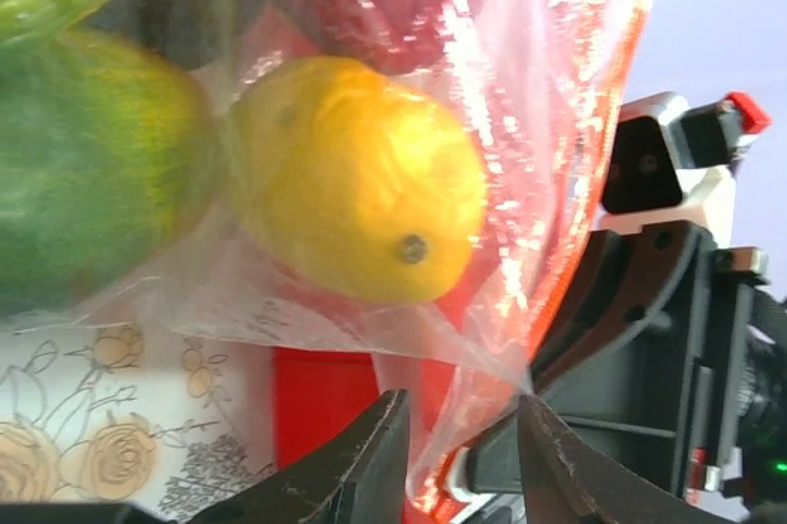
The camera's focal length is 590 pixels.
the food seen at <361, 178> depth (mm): 115
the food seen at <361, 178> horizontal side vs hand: left
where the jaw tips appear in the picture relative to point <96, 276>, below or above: below
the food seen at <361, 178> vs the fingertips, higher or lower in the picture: higher
